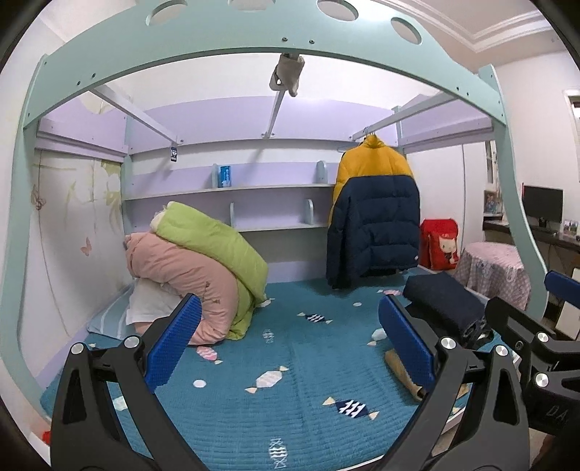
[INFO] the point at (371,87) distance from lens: 129.1 centimeters
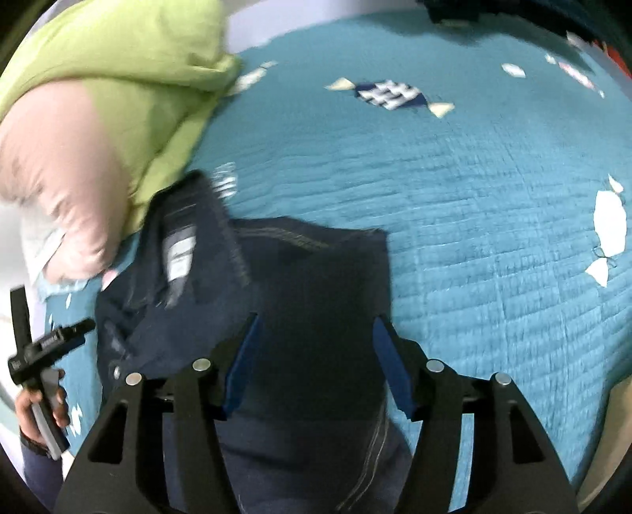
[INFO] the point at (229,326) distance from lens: 18.9 centimeters
